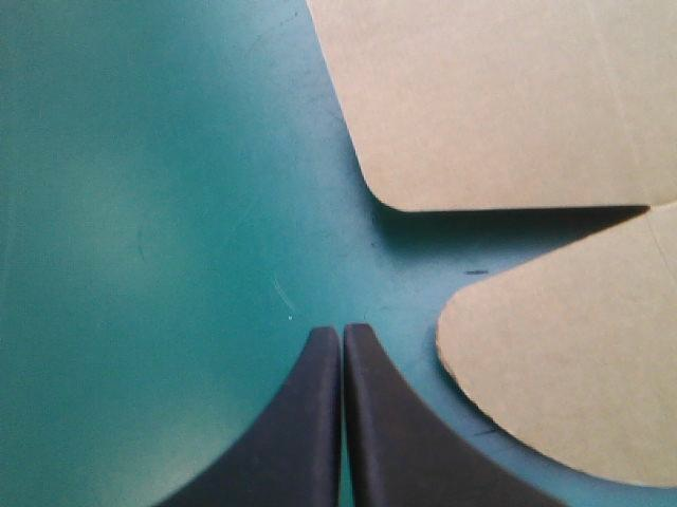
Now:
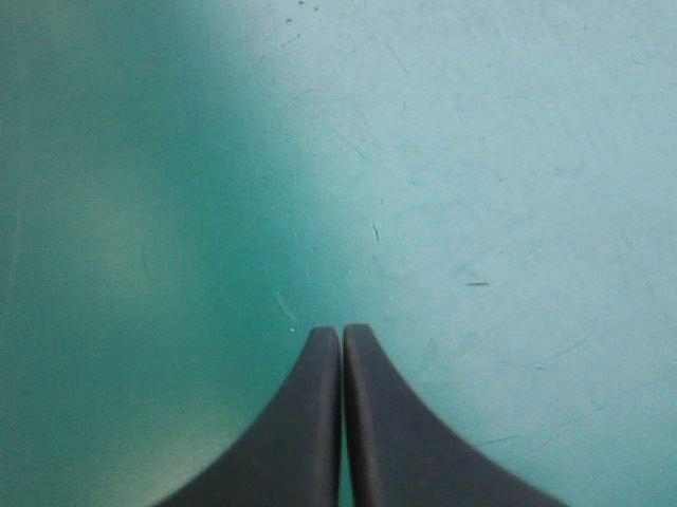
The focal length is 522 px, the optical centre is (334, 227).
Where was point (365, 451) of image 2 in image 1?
on the gripper
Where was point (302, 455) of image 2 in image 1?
on the gripper
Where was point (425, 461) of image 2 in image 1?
on the gripper
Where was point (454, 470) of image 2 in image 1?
on the gripper
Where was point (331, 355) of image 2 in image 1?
on the gripper
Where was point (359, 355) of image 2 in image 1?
on the gripper
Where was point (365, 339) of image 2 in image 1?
on the gripper
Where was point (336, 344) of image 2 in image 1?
on the gripper
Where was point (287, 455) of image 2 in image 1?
on the gripper
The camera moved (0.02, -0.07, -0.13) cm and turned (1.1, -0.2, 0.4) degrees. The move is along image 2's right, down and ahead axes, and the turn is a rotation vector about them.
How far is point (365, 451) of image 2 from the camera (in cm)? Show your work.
Same point in image 1: it moves with the camera, so can't triangulate
Depth by eye: about 7.1 cm
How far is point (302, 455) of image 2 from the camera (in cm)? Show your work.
Same point in image 1: it moves with the camera, so can't triangulate
Depth by eye: about 6.9 cm
